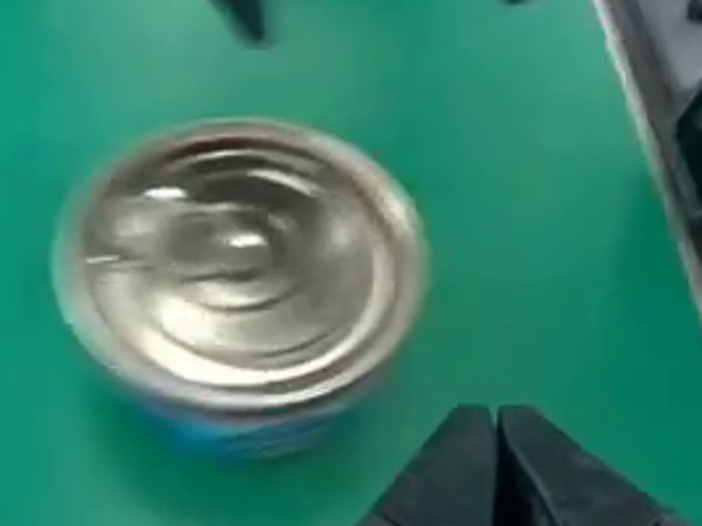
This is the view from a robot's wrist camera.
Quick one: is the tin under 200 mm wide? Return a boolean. True
